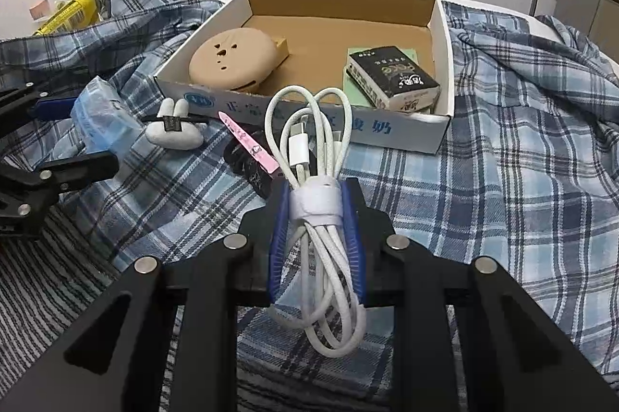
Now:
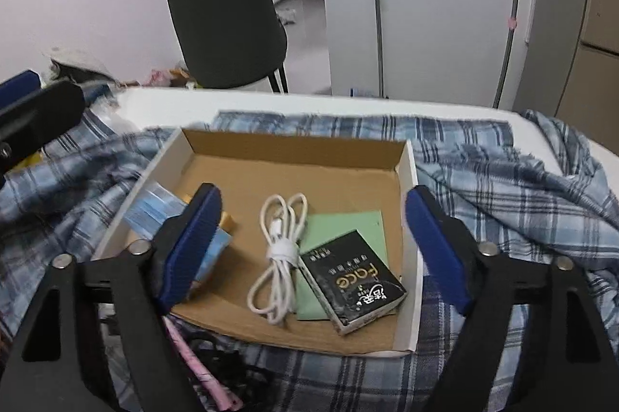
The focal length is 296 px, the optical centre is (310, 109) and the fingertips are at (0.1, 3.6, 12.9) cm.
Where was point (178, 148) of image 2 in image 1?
[240, 3]
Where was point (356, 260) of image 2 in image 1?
[396, 59]
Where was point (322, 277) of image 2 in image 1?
[369, 67]
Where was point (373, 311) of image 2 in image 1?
[413, 92]
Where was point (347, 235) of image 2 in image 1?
[387, 47]
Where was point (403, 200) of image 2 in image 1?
[434, 45]
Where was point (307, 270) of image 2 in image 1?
[355, 64]
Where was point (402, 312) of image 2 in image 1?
[439, 104]
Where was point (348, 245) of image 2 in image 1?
[389, 52]
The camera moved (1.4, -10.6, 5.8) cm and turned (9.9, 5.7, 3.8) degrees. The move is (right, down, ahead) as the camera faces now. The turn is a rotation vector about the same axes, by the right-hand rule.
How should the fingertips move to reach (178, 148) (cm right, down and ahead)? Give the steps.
Same point in image 1: (240, 3)
Lens distortion: too large to triangulate
Estimated depth ≈ 29.7 cm
Right of the camera ≈ -14.3 cm
Down from the camera ≈ 4.2 cm
From the fingertips = (right, down, depth) - fingertips = (-14.3, 4.2, 29.7) - (0.1, 3.6, 12.9) = (-14.4, 0.6, 16.8) cm
Between the fingers? no
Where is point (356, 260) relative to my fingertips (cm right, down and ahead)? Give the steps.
Same point in image 1: (396, 59)
Lens distortion: too large to triangulate
Estimated depth ≈ 18.0 cm
Right of the camera ≈ 3.1 cm
Down from the camera ≈ 10.2 cm
From the fingertips = (right, down, depth) - fingertips = (3.1, 10.2, 18.0) - (0.1, 3.6, 12.9) = (3.0, 6.6, 5.1) cm
Between the fingers? no
